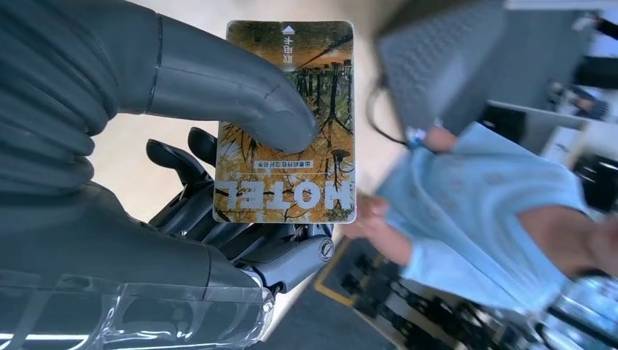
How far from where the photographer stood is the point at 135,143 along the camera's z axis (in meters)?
0.268

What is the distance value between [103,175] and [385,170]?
43.0 cm

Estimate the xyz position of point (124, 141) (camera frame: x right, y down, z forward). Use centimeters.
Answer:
(-15.4, -3.2, 26.1)

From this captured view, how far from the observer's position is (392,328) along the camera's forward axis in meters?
1.964

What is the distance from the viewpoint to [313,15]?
0.339 meters

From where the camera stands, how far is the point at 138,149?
0.271 m

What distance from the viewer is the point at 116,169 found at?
0.264 meters

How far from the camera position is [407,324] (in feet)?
6.312

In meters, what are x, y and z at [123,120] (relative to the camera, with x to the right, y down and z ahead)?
(-0.152, -0.048, 0.256)

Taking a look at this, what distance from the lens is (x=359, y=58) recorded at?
407 millimetres

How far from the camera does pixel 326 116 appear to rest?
127 mm

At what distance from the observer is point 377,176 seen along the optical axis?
0.543m

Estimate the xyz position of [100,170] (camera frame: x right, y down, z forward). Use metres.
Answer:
(-0.171, -0.007, 0.257)
